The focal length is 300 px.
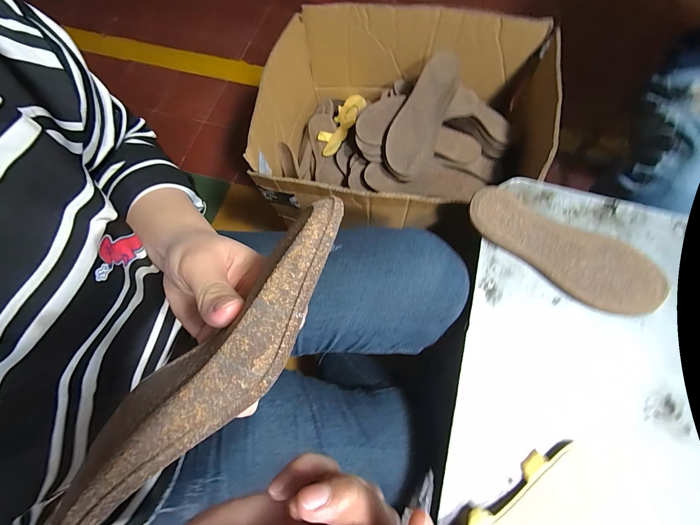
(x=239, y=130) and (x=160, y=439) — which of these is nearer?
(x=160, y=439)

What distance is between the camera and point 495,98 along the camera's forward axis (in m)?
0.771

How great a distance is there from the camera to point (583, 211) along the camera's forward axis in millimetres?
404

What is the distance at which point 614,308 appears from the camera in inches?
13.65

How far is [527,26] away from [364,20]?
31.8cm

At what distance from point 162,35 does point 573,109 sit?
1.833m

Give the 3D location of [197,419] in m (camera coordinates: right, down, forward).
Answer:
(-0.059, 0.060, 0.115)

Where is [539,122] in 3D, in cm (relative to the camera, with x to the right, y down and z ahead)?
(45.2, -33.3, 71.4)

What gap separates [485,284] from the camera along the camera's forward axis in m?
0.373

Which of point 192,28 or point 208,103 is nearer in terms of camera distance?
point 208,103

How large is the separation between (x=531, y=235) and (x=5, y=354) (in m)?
0.473

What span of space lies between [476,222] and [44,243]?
0.397m

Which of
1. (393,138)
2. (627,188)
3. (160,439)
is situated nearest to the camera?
(160,439)

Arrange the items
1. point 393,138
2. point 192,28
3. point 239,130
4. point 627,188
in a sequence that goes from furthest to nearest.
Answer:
1. point 192,28
2. point 239,130
3. point 393,138
4. point 627,188

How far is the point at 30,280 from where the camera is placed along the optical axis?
17.1cm

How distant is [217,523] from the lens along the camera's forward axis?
5.84 inches

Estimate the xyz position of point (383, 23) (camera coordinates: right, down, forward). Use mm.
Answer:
(69, -497, 623)

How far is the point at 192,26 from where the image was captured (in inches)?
55.45

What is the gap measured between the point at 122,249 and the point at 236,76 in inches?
46.20

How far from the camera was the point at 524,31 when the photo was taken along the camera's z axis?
22.69 inches

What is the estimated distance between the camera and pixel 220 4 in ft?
4.629

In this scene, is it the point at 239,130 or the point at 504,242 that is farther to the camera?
the point at 239,130

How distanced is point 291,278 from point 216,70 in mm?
1368
